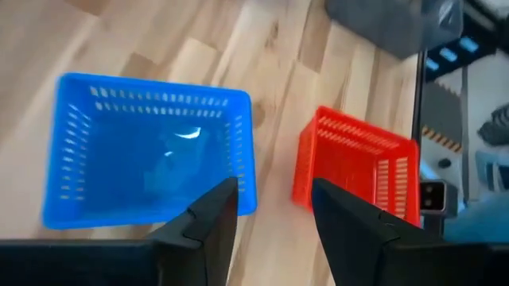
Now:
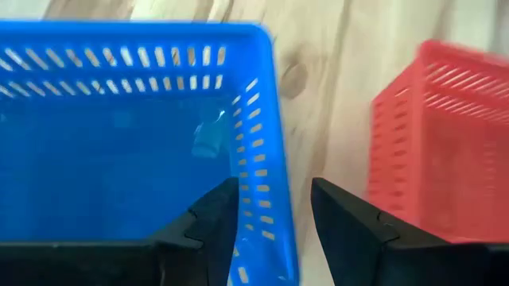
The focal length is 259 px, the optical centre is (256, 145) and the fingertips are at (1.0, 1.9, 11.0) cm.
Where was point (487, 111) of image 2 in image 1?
[354, 143]
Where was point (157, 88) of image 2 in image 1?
[180, 113]
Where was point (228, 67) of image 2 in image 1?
[224, 108]
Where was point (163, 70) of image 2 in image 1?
[186, 104]
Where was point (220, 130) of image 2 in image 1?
[215, 140]
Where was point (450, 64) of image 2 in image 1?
[332, 118]
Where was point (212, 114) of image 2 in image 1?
[212, 130]
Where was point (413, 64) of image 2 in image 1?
[314, 117]
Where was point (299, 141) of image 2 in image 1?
[258, 152]
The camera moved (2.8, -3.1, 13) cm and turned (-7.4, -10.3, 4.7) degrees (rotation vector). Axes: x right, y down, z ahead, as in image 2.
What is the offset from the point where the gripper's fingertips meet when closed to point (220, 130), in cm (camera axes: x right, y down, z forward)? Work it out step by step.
Same point in image 1: (215, 140)
Lens distortion: small
Without the rotation = (215, 140) rotated by (7.4, 10.3, -4.7) degrees = (260, 108)
Disparity in x = 260 − 220 = 40 px
Pixels from centre = 260 − 256 = 4 px
Depth = (focal length × move right − pixels from centre × move ahead) / disparity = (259 × 2.8 − 4 × 13) / 40 = (725.2 − 52) / 40 = 673.2 / 40 = 16.8 cm
Right of the camera = (x − centre x) × depth / focal length = (220 − 256) × 16.8 / 259 = -2.3 cm
Down from the camera = (y − centre y) × depth / focal length = (130 − 145) × 16.8 / 259 = -1.0 cm
From the fingertips = (right, down, depth) − fingertips = (-2.3, -1.0, 16.8) − (1.0, 1.9, 11.0) = (-3.3, -2.9, 5.8) cm
Between the fingers? no
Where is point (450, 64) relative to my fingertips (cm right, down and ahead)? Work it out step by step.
Same point in image 1: (332, 118)
Lens distortion: small
Without the rotation = (332, 118) rotated by (7.4, 10.3, -4.7) degrees = (384, 71)
Disparity in x = 384 − 450 = -66 px
Pixels from centre = 384 − 256 = 128 px
Depth = (focal length × move right − pixels from centre × move ahead) / disparity = (259 × 2.8 − 128 × 13) / (-66) = (725.2 − 1664) / (-66) = -938.8 / (-66) = 14.2 cm
Right of the camera ≈ 10.8 cm
Down from the camera ≈ -4.5 cm
From the fingertips = (right, down, depth) − fingertips = (10.8, -4.5, 14.2) − (1.0, 1.9, 11.0) = (9.8, -6.4, 3.2) cm
Between the fingers? no
